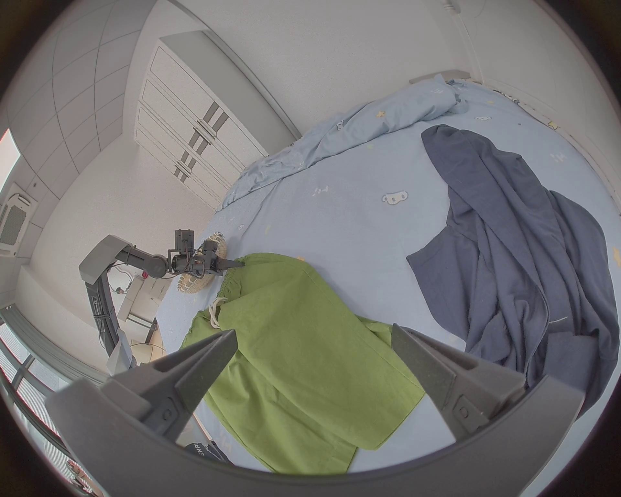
> Compute the norm of the vector from the spot at pixel (x=315, y=353) to the spot at pixel (x=295, y=212). Measure in cm. Answer in a sentence.
The segment joining the spot at pixel (x=315, y=353) and the spot at pixel (x=295, y=212) has a length of 37.3 cm.
> What is the distance between the spot at pixel (x=157, y=204) and the spot at pixel (x=218, y=192), measured point to point? Measure in cm. Answer in a sentence.
A string stretched from the spot at pixel (x=157, y=204) to the spot at pixel (x=218, y=192) would measure 111.6 cm.
> Work out how far the spot at pixel (x=259, y=248) is from the camera's viewpoint. Measure in cm. Answer in a sentence.
The spot at pixel (x=259, y=248) has a depth from the camera of 48.0 cm.
> What's the distance to the spot at pixel (x=324, y=229) from the camera position? Measure in cm. Tell me briefly.
The depth of the spot at pixel (x=324, y=229) is 36.0 cm.
